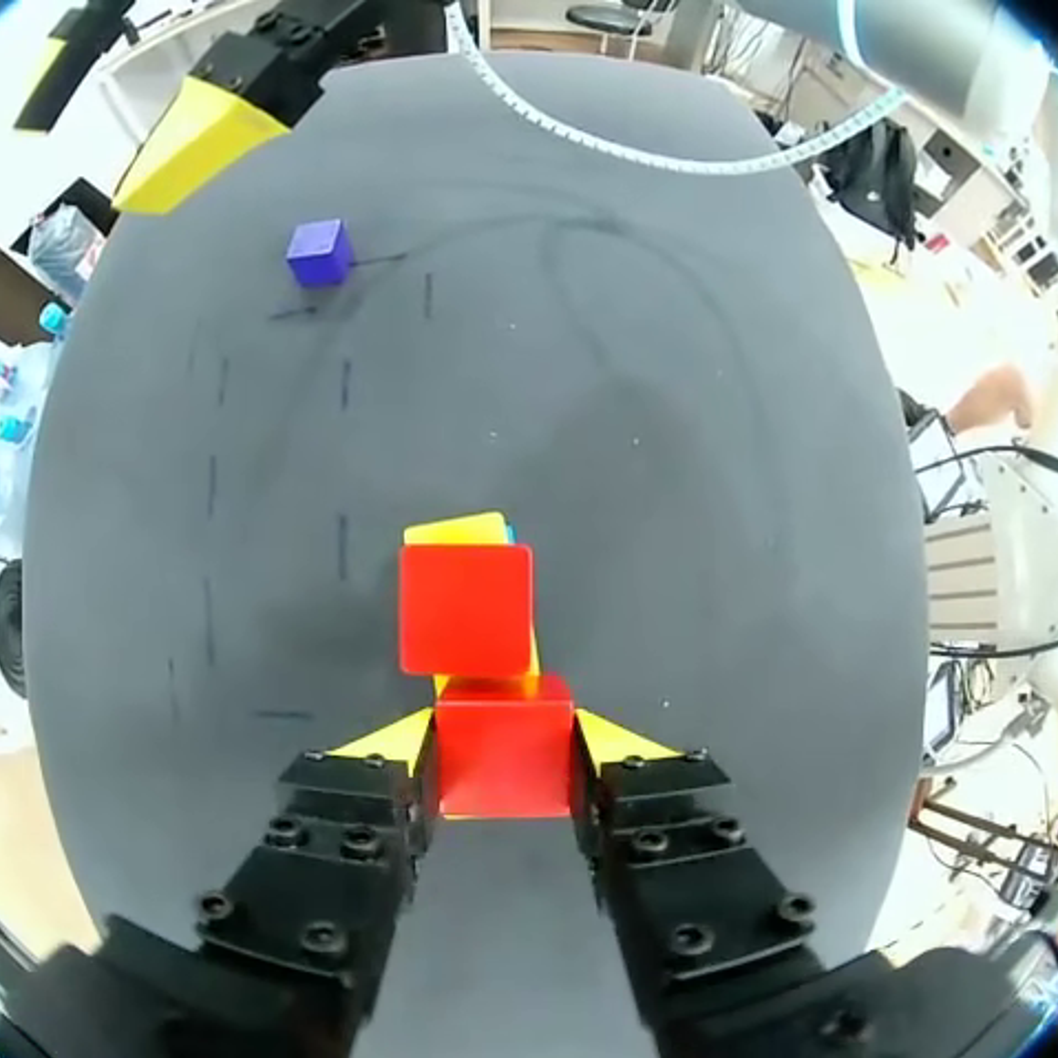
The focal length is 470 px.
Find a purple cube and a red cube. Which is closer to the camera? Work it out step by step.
Purple cube: at (321, 255), depth ≈ 21.9 cm
Red cube: at (464, 595), depth ≈ 10.4 cm
Comparison: 10.4 < 21.9
Closer to the camera: red cube
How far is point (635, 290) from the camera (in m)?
0.249
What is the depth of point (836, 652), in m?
0.220
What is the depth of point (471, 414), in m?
0.235
